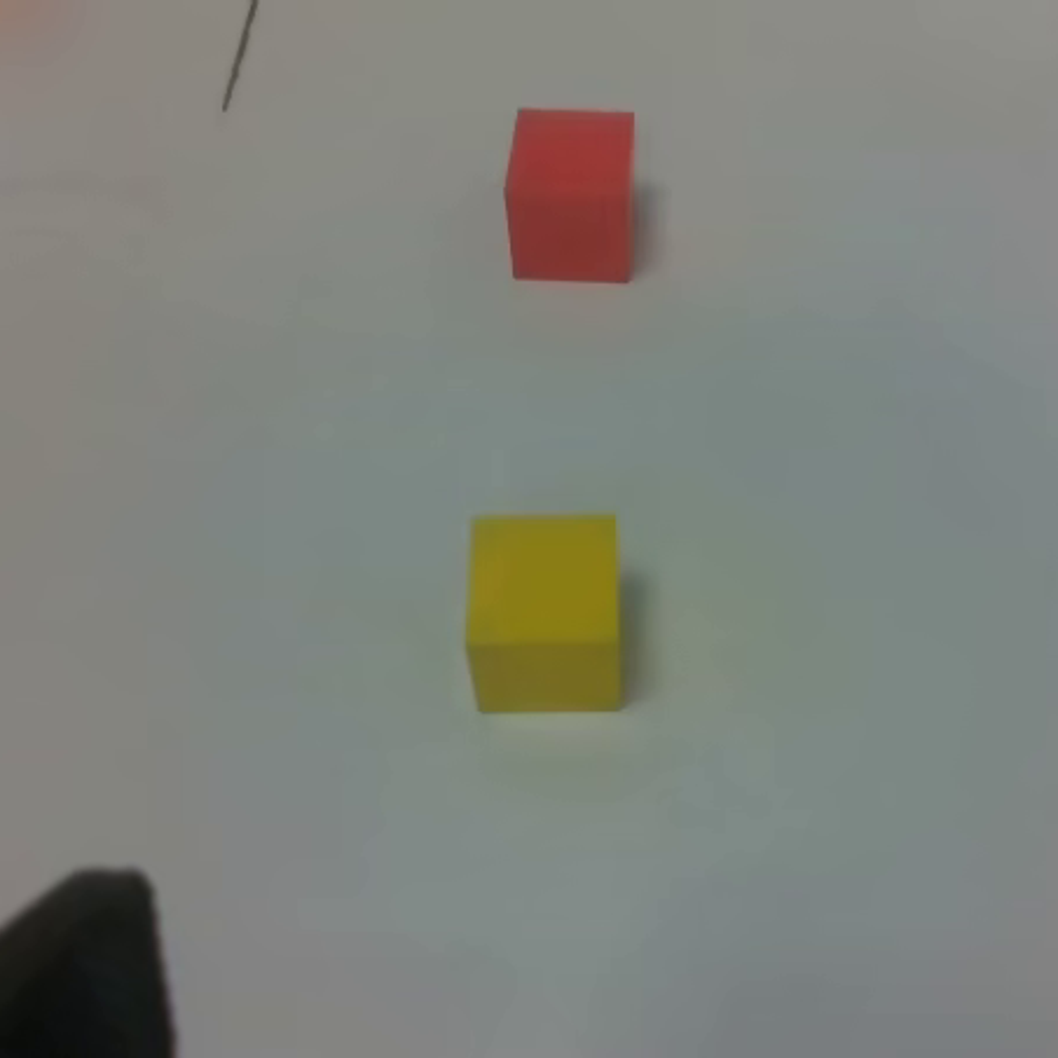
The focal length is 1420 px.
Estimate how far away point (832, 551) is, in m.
0.42
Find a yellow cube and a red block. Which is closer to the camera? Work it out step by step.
Yellow cube: pixel (541, 584), depth ≈ 35.9 cm
Red block: pixel (567, 193), depth ≈ 45.2 cm
Compare the depths: 35.9 < 45.2
Closer: yellow cube
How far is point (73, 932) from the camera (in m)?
0.10
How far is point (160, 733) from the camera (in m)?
0.38
